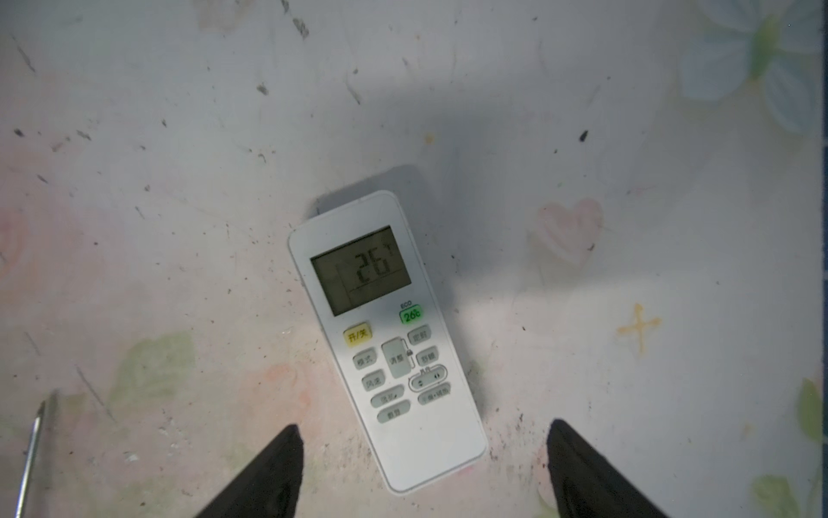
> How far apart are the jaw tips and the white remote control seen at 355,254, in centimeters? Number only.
8
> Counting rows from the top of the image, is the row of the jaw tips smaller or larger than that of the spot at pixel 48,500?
smaller
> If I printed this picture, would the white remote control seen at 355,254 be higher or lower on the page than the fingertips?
higher
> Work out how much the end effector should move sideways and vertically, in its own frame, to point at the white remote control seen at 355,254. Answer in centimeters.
left: 3 / up: 3
